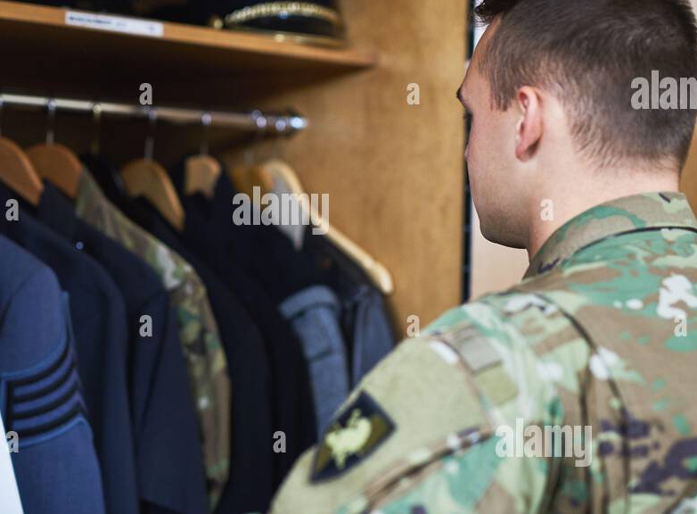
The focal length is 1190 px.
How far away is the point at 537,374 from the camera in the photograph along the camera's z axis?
0.86 m

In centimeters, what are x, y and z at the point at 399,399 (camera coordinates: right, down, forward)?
(4, 10, 84)

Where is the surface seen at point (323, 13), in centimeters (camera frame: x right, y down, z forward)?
(-4, -40, 193)

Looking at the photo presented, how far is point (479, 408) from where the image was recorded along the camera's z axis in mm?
831

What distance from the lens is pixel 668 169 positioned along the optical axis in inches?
42.8

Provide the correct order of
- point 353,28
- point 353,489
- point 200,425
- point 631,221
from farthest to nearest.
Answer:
point 353,28 > point 200,425 > point 631,221 > point 353,489

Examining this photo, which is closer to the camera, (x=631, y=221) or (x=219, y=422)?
(x=631, y=221)

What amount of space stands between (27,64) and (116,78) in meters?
0.20

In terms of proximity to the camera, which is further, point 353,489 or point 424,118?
point 424,118

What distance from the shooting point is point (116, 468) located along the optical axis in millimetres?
1531

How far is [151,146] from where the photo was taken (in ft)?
6.78

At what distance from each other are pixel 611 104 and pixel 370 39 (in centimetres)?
97

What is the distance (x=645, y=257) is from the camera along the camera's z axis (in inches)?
38.2

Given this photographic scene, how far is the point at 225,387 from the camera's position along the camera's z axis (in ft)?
5.60

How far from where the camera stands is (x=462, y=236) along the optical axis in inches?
73.2

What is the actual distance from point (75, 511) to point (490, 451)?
29.2 inches

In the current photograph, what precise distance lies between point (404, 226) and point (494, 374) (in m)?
1.11

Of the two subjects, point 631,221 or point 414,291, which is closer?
point 631,221

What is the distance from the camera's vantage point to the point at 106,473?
1530 mm

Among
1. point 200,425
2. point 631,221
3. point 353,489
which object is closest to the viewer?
point 353,489

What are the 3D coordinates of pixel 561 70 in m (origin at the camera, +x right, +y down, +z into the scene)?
(0.19, -0.17, 1.08)

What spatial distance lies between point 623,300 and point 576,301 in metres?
0.04

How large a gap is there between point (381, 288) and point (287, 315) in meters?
0.18
